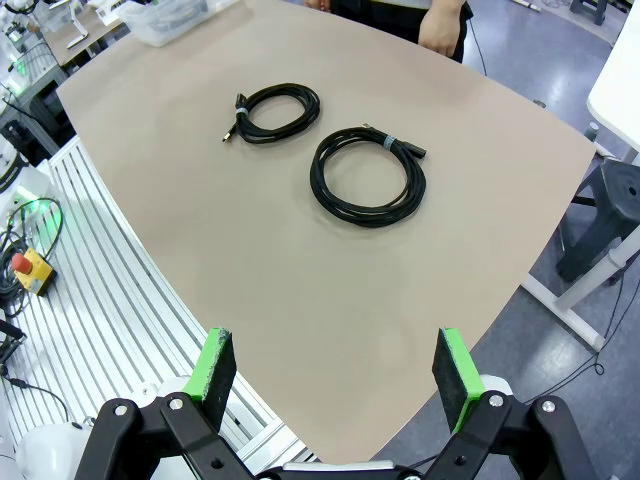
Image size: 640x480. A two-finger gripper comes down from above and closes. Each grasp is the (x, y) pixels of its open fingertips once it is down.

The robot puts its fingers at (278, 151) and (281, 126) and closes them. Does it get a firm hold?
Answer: Yes

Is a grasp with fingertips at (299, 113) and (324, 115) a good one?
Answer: Yes

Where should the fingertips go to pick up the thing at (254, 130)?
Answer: [[227, 117], [265, 107]]

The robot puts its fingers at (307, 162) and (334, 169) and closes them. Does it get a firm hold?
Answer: Yes

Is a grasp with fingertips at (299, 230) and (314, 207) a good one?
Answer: No

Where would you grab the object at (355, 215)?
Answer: [[398, 178], [433, 177]]

